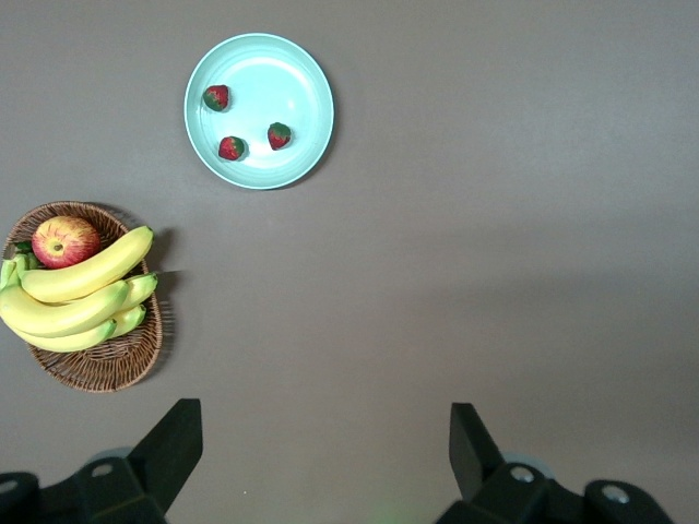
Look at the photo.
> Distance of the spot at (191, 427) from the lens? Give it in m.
Roughly 0.143 m.
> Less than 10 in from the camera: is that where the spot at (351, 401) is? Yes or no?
No.
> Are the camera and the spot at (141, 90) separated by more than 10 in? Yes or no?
Yes.
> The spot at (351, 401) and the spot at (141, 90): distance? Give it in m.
Roughly 0.537 m.
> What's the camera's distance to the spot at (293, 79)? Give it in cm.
Roughly 56.6 cm.
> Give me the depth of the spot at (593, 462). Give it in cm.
Roughly 66.0 cm.
